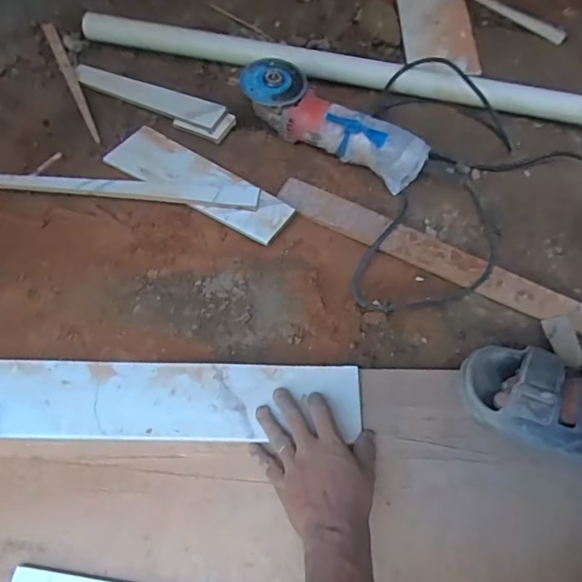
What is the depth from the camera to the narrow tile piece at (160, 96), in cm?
78.2
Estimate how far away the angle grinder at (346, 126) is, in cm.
71.9
